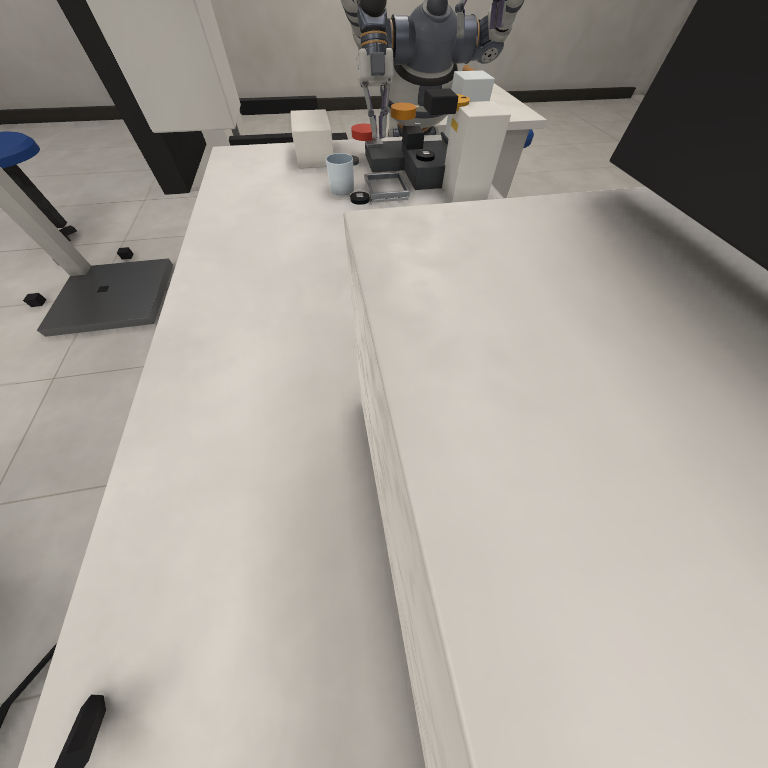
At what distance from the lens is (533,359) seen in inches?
5.65

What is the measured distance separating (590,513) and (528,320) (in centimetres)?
9.6

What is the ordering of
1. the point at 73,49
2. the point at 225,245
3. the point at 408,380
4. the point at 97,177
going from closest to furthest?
the point at 408,380
the point at 225,245
the point at 97,177
the point at 73,49

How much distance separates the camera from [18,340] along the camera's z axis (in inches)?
62.03

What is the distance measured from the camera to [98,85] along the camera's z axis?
328.8 cm

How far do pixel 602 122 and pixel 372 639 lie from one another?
5534mm

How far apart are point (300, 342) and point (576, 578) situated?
0.488 metres

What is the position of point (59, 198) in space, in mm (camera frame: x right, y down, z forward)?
(-2652, -1516, 2410)

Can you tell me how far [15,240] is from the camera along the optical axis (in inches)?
81.80

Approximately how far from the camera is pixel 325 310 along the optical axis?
22.04 inches

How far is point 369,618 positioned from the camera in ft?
1.010

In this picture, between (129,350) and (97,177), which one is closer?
(129,350)

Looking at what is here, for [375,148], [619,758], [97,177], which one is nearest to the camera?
[619,758]

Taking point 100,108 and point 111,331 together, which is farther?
point 100,108

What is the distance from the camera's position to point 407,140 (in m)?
0.832

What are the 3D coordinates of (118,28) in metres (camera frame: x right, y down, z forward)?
(-0.217, -0.290, 0.241)

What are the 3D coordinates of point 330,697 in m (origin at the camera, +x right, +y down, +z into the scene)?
(-0.050, 0.293, 0.275)

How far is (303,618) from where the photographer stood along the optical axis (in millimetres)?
307

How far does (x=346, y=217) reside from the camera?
0.700 ft

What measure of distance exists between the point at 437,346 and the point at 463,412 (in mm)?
38

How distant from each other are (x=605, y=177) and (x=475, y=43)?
2.574 metres

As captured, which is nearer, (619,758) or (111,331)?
(619,758)

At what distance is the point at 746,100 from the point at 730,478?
19.1 centimetres
